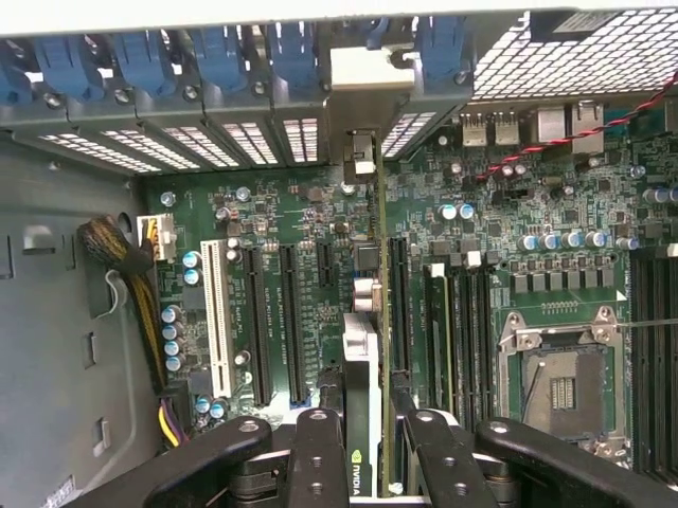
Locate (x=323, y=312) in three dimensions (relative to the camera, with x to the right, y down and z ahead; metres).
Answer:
(-0.008, 0.031, 0.240)

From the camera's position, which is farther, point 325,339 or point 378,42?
point 325,339

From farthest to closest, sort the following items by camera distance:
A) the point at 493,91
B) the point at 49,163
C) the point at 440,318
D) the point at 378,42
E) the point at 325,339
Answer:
the point at 325,339 → the point at 440,318 → the point at 493,91 → the point at 49,163 → the point at 378,42

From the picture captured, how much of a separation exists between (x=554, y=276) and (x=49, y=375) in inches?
9.77

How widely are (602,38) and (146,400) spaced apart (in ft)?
0.857

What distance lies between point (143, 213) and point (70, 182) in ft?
0.210

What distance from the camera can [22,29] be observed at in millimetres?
82

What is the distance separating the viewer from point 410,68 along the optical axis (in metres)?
0.121

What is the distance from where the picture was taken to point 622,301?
247 mm

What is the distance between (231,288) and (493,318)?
15.2cm

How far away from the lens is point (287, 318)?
237 millimetres

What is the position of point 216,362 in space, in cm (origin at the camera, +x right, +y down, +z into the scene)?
(-6.6, 5.6, 22.6)

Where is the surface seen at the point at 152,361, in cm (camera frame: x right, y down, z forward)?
(-10.3, 5.7, 22.9)

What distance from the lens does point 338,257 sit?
23.8cm

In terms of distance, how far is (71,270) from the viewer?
0.168m

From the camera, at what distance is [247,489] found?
0.308ft

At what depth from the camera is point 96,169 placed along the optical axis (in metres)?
0.189

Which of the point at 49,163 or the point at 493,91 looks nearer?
the point at 49,163

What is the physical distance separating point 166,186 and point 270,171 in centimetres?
5.8

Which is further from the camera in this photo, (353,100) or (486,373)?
(486,373)

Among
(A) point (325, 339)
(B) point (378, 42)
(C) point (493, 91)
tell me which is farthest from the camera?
(A) point (325, 339)

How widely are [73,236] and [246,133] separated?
0.279ft

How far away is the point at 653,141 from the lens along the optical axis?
0.797ft
